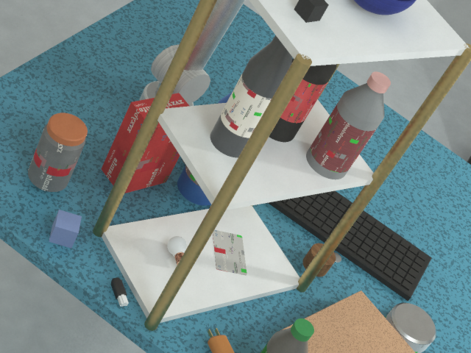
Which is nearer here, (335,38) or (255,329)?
(335,38)

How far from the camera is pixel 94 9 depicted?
3376mm

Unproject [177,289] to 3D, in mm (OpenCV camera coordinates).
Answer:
(-82, 160, 1421)

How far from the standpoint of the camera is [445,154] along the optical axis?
2.131 meters

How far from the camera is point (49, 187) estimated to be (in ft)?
5.189

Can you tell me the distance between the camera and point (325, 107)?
207.4cm

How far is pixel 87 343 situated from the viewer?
7.932ft

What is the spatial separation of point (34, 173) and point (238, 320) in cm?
39.3

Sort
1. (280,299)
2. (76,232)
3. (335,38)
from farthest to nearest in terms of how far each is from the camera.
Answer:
(280,299) > (76,232) > (335,38)

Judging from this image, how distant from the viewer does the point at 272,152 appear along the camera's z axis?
4.740ft

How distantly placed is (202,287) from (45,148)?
0.325 meters

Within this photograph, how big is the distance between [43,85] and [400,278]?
714 mm

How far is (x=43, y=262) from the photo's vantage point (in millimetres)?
1504

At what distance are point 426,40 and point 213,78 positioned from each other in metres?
0.740

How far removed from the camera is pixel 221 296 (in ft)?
5.158

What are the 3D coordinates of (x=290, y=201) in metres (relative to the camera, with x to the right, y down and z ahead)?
(0.098, 0.044, 1.791)
